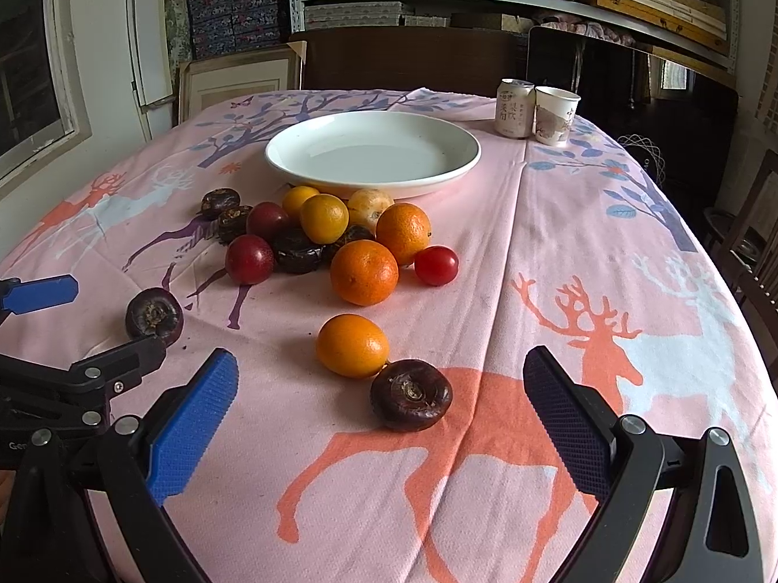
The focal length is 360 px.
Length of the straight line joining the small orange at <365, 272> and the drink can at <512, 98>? The straight-line distance between the small orange at <365, 272> and the drink can at <512, 98> is 16 inches.
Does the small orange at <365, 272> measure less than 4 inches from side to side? yes
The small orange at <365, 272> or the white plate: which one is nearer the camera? From the camera's viewpoint, the closer of the small orange at <365, 272> and the white plate is the small orange.
